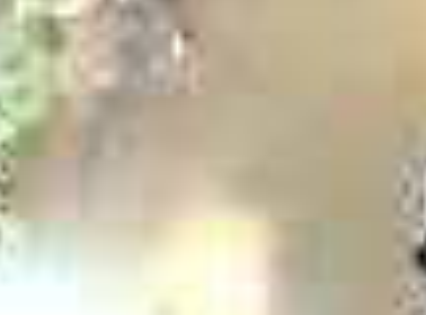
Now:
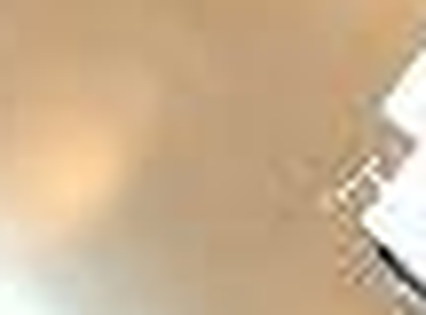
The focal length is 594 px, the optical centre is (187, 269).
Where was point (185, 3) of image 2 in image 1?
out of view
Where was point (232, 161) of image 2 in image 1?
out of view
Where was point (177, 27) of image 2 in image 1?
out of view
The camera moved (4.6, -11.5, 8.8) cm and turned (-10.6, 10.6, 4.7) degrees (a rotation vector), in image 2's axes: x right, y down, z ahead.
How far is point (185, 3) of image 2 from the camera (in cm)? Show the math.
Match in image 1: out of view, so can't triangulate
Depth: about 9.1 cm
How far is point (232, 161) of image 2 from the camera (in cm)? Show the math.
Match in image 1: out of view, so can't triangulate
Depth: about 10.4 cm
